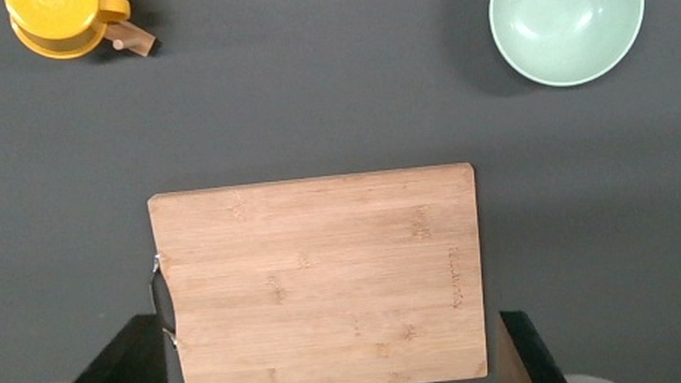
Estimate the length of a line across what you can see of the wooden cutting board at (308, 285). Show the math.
Real size ≈ 32.3 cm
Edges: (172, 299), (479, 269)
Size in pixels = √((479 - 172)² + (299 - 269)²) = 308 px
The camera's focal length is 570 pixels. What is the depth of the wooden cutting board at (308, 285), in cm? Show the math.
Depth = focal length · real size / size in pixels = 570 · 32.3 / 308 = 59.8 cm
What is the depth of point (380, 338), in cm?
60.5
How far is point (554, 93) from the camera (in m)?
0.562
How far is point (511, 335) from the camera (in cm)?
13.4
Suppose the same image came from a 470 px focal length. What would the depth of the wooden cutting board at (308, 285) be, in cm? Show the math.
Depth = focal length · real size / size in pixels = 470 · 32.3 / 308 = 49.3 cm
